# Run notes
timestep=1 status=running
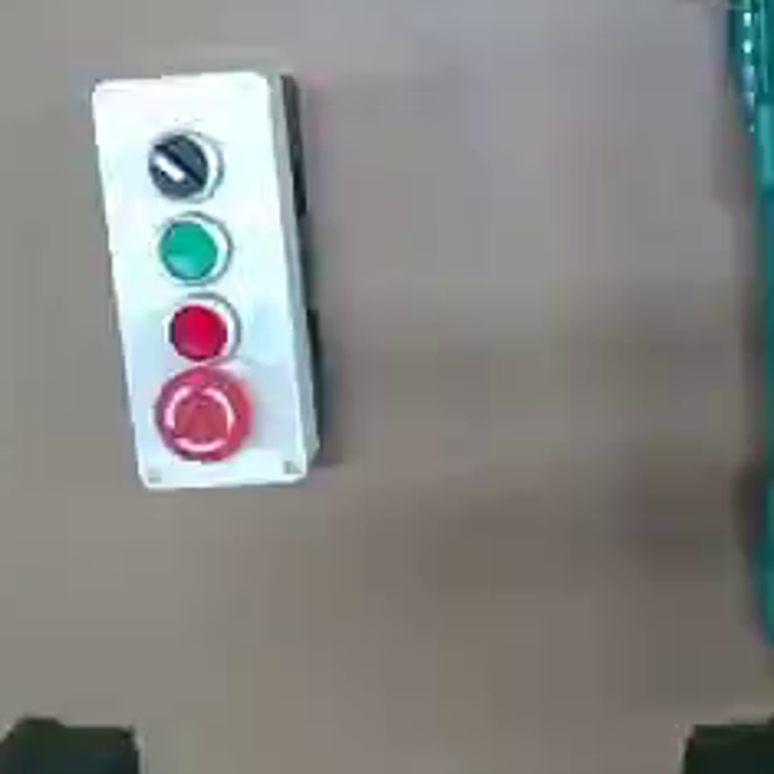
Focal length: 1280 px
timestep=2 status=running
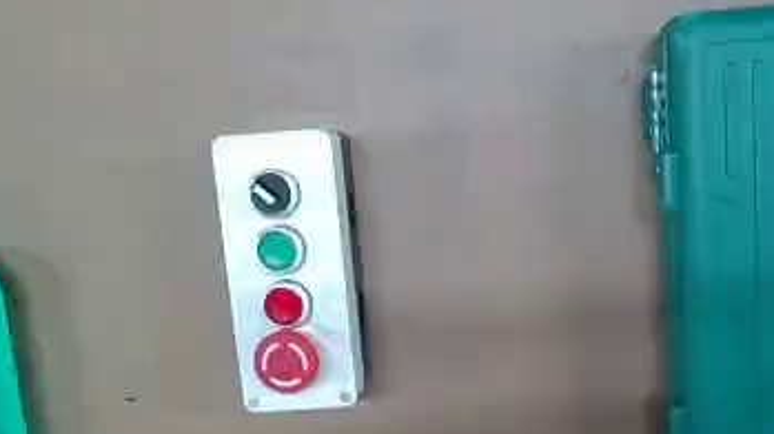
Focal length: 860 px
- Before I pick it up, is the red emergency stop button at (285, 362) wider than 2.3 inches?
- no
